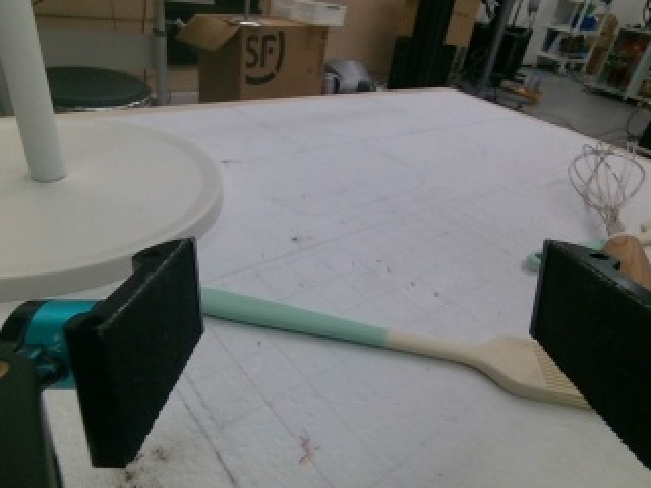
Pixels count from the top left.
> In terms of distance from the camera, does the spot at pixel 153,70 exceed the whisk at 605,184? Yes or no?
yes
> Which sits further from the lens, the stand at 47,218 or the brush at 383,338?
stand
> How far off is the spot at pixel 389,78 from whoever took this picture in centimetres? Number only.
299.3
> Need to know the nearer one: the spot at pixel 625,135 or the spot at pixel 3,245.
spot at pixel 3,245
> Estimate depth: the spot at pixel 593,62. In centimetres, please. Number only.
412.0
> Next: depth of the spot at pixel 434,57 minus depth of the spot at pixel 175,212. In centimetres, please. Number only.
126.8
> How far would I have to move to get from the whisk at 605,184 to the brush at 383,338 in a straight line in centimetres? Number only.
37.0
